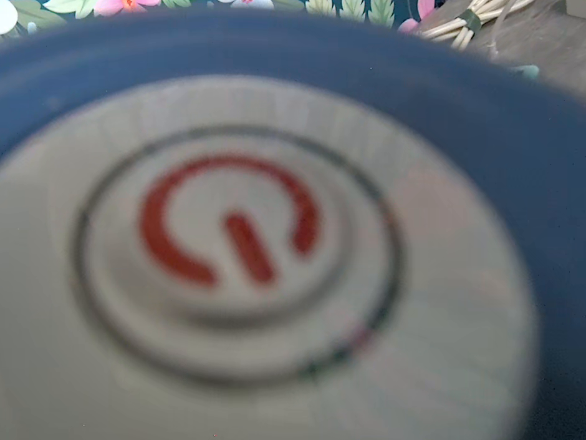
Operator: Point (578, 91) and point (342, 8): which is further from the camera?
(A) point (342, 8)
(B) point (578, 91)
Robot: A
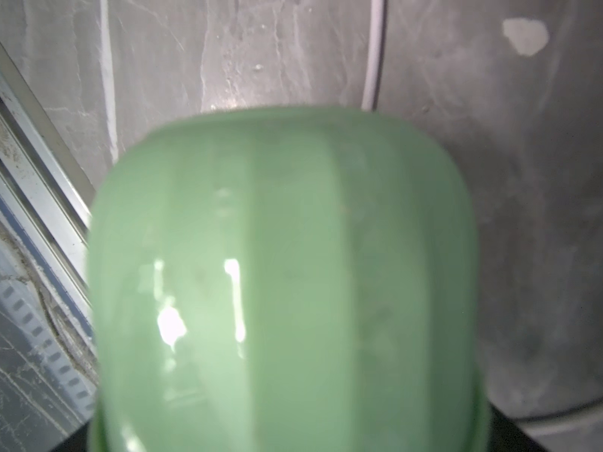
Operator: Point (68, 326) and point (273, 107): which is further from the camera?
(A) point (68, 326)
(B) point (273, 107)
Robot: A
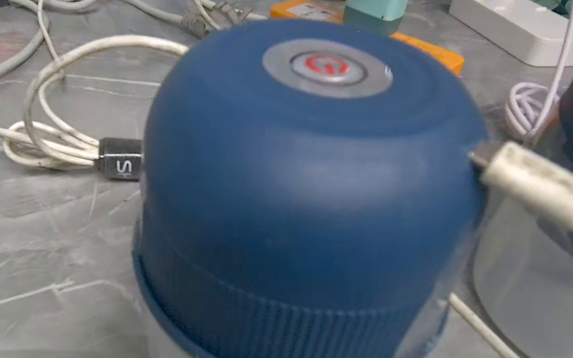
Operator: Point (181, 316) and point (96, 300): which is further from the camera?
(A) point (181, 316)
(B) point (96, 300)
Robot: B
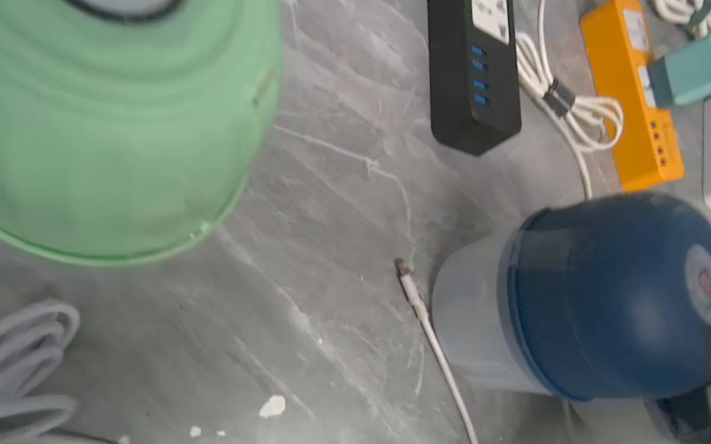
Operator: Point (312, 210) and point (215, 104): which is further from the camera?
(A) point (215, 104)
(B) point (312, 210)
Robot: B
